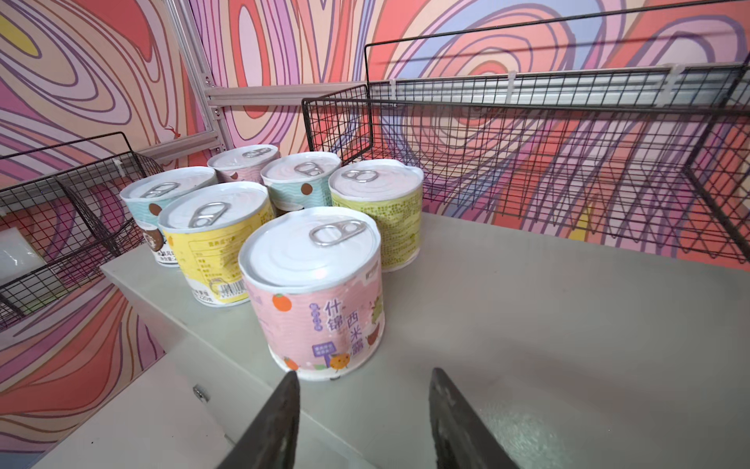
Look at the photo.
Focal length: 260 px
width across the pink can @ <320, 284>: 6 cm
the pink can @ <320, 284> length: 9 cm
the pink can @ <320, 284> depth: 11 cm
